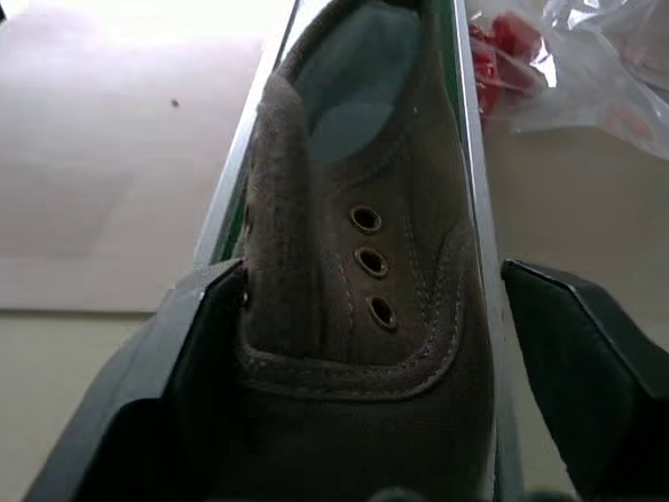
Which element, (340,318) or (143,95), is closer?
(340,318)

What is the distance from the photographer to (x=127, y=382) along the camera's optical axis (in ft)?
0.20

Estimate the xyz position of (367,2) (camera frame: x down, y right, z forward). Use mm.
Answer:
(-74, 10, 134)

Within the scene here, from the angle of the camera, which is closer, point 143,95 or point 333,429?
point 333,429

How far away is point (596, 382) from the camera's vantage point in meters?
0.07

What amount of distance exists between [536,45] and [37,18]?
310mm

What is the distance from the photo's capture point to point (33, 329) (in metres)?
0.17

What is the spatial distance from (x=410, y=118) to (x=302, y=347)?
82 mm

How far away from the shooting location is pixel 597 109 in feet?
0.95

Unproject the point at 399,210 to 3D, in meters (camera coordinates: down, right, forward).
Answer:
(-0.011, 0.017, 0.117)

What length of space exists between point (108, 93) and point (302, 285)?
0.745 ft

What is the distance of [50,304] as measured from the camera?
175 mm

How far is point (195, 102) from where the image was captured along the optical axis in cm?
25.7

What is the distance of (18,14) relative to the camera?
28.7 centimetres

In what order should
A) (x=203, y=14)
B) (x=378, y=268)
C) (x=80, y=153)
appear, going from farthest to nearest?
1. (x=203, y=14)
2. (x=80, y=153)
3. (x=378, y=268)

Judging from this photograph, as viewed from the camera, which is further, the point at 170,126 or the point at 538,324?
the point at 170,126

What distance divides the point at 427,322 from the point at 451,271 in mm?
17

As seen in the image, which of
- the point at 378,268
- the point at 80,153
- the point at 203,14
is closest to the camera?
the point at 378,268

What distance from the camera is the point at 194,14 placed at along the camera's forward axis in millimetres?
308

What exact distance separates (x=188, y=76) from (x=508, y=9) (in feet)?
0.66

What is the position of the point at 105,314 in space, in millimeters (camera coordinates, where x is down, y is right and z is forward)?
(25, -89, 176)

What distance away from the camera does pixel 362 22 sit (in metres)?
0.14

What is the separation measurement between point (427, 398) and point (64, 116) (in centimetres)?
24.3
